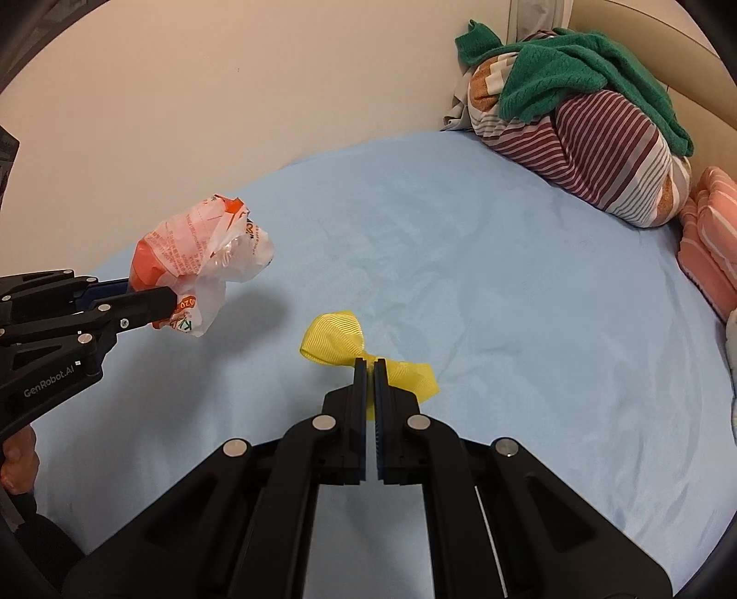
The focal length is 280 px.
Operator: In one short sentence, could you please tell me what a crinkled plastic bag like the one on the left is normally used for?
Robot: It is normally used for holding or carrying things.
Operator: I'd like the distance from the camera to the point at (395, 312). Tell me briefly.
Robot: 25.5 cm or so.
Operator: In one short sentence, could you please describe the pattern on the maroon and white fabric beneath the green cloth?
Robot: The maroon and white fabric has a striped pattern.
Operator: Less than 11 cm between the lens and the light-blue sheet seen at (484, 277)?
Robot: No.
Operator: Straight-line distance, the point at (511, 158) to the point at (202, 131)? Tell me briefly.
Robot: Around 59.2 cm, point to point.
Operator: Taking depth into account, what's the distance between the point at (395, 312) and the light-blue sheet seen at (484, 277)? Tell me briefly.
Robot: Just about 10.5 cm.
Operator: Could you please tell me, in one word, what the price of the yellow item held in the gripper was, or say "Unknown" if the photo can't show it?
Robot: Unknown
